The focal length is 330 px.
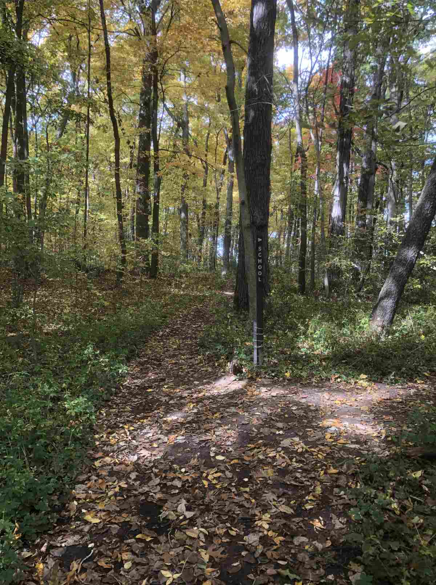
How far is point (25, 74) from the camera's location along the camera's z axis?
30.8ft

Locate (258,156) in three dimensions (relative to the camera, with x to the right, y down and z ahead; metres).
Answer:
(0.92, -3.07, 7.56)

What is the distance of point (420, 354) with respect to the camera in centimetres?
589

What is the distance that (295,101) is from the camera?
10.1 meters

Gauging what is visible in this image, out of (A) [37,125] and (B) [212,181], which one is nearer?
(A) [37,125]

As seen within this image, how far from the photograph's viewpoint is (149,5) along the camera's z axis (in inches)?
469

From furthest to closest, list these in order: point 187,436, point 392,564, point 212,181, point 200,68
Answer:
point 212,181
point 200,68
point 187,436
point 392,564

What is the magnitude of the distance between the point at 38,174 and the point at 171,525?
5578 millimetres

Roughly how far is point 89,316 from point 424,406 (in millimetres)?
7243

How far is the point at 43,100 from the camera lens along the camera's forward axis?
13898 mm

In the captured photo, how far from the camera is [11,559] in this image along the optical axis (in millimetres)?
2305

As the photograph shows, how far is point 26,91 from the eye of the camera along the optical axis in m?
11.0

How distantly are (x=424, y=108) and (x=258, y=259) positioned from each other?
40.8ft

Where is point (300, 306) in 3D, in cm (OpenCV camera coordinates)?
(232, 38, 938)

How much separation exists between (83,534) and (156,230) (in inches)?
488

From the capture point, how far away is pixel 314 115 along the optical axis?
930 centimetres

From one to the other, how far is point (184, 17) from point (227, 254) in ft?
35.0

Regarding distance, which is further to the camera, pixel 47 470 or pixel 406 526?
pixel 47 470

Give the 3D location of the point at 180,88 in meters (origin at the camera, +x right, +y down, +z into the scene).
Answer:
(-1.92, -10.46, 17.06)

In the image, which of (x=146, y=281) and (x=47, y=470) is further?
(x=146, y=281)

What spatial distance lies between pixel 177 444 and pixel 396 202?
49.0ft

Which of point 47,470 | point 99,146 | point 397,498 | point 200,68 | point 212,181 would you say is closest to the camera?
point 397,498

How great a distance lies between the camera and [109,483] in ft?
11.1
